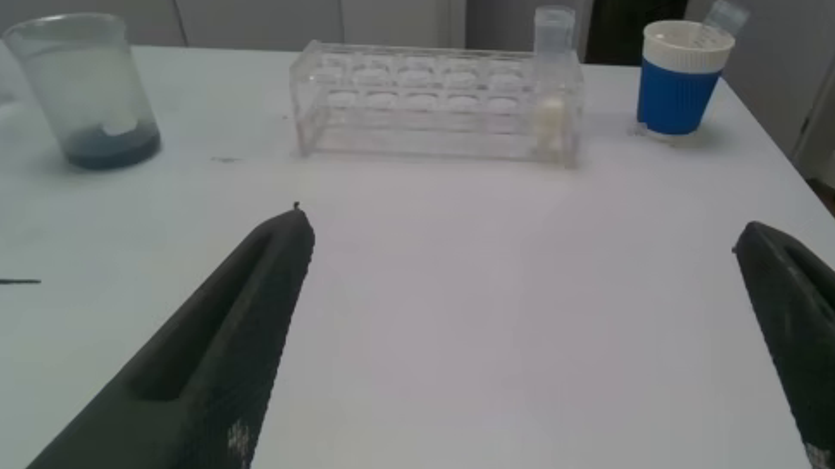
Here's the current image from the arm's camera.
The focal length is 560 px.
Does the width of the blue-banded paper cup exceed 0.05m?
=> yes
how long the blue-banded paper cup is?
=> 0.099m
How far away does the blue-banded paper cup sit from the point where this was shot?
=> 0.459m
